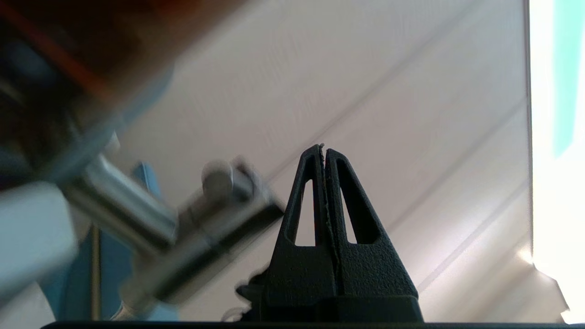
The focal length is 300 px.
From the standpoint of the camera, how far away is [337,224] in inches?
3.72
